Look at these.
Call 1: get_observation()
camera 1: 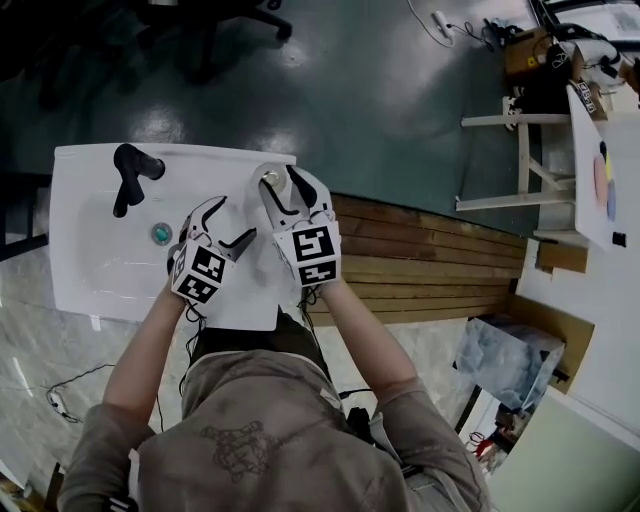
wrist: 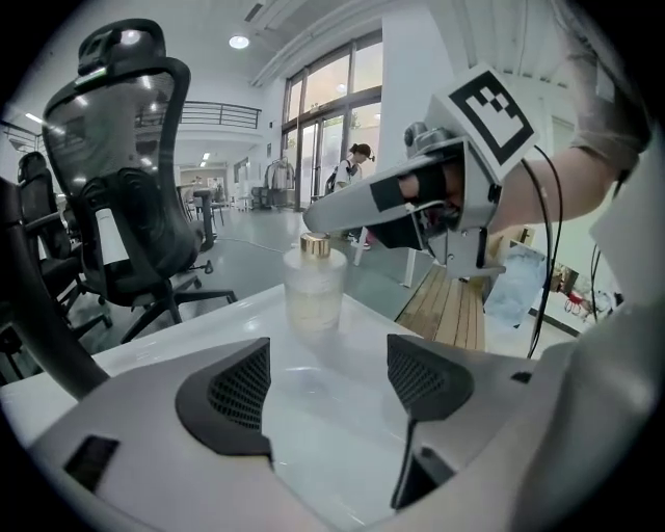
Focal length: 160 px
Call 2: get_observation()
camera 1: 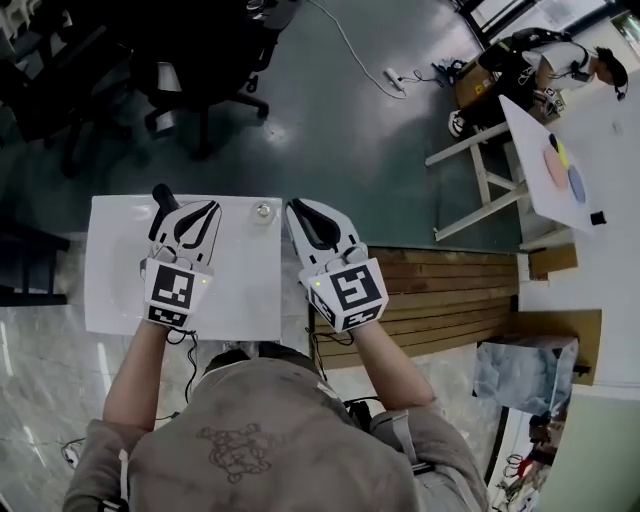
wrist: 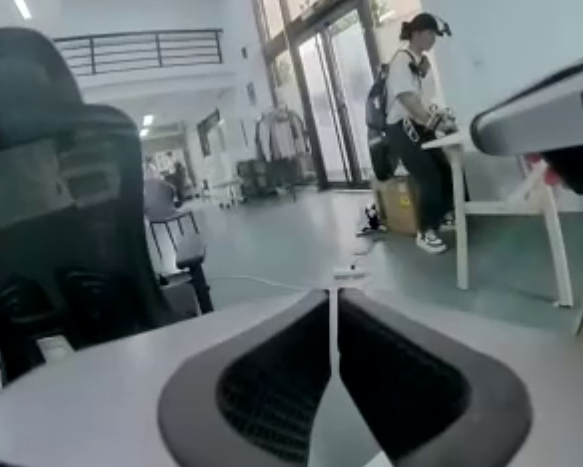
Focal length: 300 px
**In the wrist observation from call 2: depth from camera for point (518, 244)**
158.4 centimetres

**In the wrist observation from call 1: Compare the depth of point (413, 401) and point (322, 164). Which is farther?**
Point (322, 164)

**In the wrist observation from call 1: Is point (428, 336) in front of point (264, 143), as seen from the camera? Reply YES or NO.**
YES

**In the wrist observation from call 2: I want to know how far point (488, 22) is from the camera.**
152.8 centimetres

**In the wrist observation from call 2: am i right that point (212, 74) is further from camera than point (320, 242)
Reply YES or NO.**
YES

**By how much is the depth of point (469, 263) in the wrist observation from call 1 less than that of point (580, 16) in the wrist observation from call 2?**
89.3 centimetres

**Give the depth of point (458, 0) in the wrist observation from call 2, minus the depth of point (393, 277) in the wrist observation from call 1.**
26.4 centimetres

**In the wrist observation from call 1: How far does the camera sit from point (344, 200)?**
12.2 centimetres

